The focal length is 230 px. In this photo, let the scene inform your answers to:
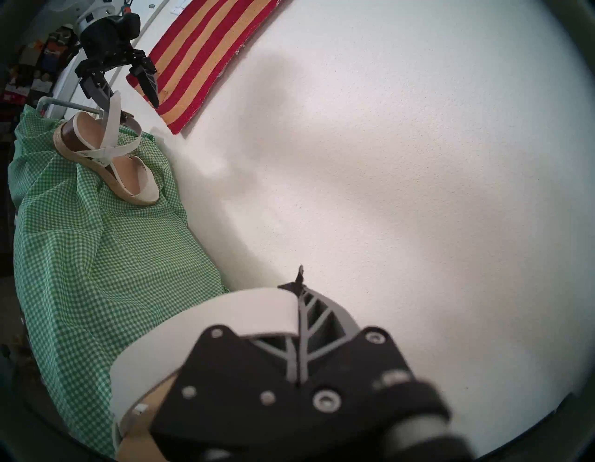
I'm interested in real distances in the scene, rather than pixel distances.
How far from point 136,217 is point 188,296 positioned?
20.6cm

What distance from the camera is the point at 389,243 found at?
1.244 ft

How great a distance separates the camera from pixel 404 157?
370 mm

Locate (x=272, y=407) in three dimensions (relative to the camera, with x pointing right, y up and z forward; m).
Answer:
(-0.005, -0.043, 0.049)

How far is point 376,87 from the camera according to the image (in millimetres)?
385

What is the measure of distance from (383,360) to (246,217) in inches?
17.52

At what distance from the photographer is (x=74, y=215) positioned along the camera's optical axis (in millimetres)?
280

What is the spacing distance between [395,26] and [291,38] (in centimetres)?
22.0

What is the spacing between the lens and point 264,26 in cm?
47.5

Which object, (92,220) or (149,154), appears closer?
(92,220)

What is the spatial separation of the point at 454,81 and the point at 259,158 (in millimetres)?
393

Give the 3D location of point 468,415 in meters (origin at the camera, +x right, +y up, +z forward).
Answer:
(0.324, -0.352, 0.313)

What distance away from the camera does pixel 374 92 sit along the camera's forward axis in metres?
0.39

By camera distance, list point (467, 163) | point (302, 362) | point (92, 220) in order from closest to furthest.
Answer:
1. point (302, 362)
2. point (92, 220)
3. point (467, 163)

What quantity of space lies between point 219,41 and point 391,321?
750 millimetres

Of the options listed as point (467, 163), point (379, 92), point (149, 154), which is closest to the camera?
point (467, 163)

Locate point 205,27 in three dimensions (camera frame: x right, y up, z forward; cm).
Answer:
(-24.7, 55.2, 53.4)

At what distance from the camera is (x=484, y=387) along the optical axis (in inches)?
12.15

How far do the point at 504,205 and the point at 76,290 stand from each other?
1.985 feet

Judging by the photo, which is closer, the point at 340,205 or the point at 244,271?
the point at 340,205

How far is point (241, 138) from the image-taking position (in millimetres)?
493

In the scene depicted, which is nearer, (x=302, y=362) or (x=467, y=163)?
(x=302, y=362)

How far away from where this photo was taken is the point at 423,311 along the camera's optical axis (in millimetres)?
357
